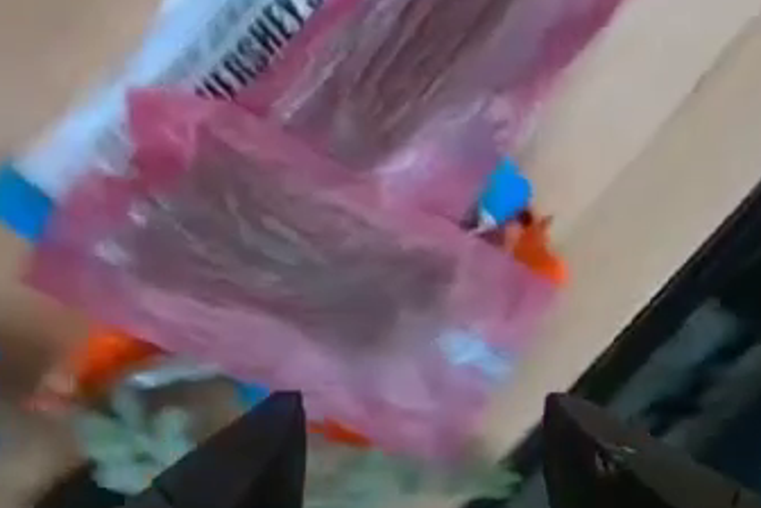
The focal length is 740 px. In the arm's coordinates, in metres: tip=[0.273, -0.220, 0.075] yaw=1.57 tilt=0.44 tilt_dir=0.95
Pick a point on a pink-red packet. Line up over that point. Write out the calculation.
Pink-red packet: at (241, 252)
Going straight down, the gripper lands at: (313, 245)
Offset right in the picture ≈ -0.015 m
Offset up in the picture ≈ 0.002 m
Picture right, in the arm's axes = (cos(yaw), sin(yaw)) = (cos(1.57), sin(1.57)) = (0.001, 1.000)
Picture up, in the arm's axes = (-sin(yaw), cos(yaw)) = (-1.000, 0.001)
Move = offset right × picture right + offset up × picture up = -0.015 × (0.001, 1.000) + 0.002 × (-1.000, 0.001) = (-0.002, -0.015) m
Target = tip + move = (0.273, -0.220) + (-0.002, -0.015) = (0.271, -0.235) m
Length of the move = √((-0.002)² + (-0.015)²) = 0.015 m
Lined up to begin with (within 0.02 m)? 0.015 < 0.02, so yes
